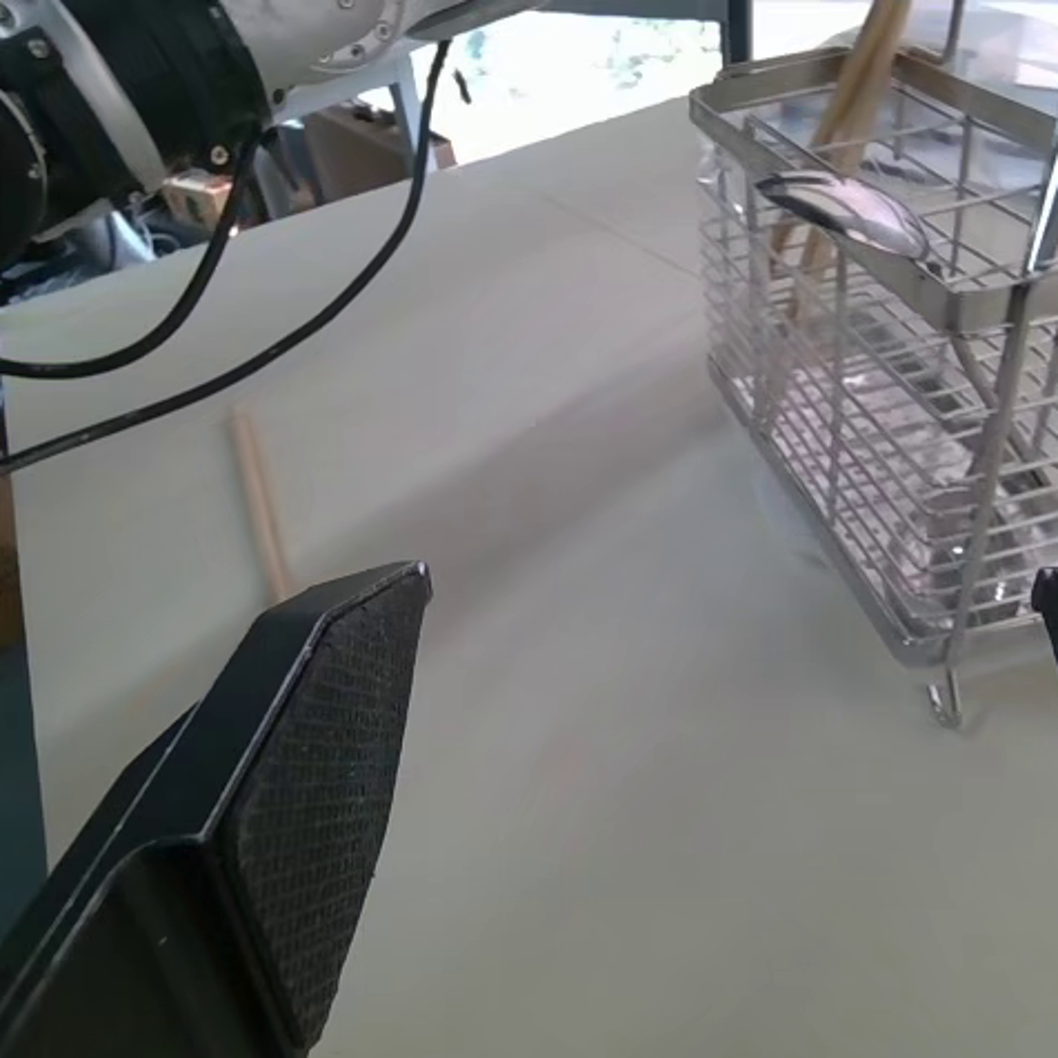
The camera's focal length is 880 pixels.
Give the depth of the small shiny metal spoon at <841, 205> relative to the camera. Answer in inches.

8.3

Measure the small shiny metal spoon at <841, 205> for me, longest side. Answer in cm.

4.0

